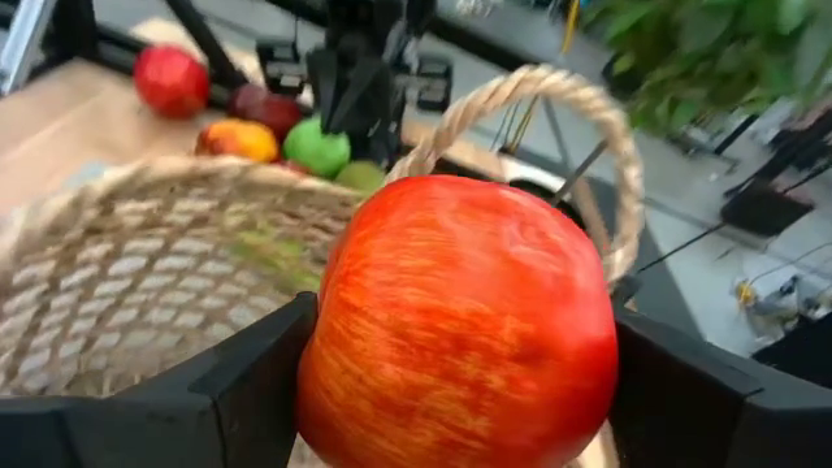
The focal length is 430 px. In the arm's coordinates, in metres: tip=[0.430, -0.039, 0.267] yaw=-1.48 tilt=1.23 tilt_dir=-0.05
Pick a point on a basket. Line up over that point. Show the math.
Basket: pixel (131, 290)
Where the gripper would land: (454, 307)
Error right in the picture ≈ -0.140 m
Error up in the picture ≈ 0.122 m
Picture right, in the arm's axes = (cos(yaw), sin(yaw)) = (cos(-1.48), sin(-1.48)) = (0.091, -0.996)
Picture up, in the arm's axes = (-sin(yaw), cos(yaw)) = (0.996, 0.091)
Move = error right * picture right + error up * picture up = -0.140 * (0.091, -0.996) + 0.122 * (0.996, 0.091) = (0.109, 0.151) m
Goal = tip + move = (0.430, -0.039) + (0.109, 0.151) = (0.539, 0.112) m
Distance to move = sqrt(0.109^2 + 0.151^2) = 0.186 m
Already lined up (within 0.02 m)? 0.186 >= 0.02, so no
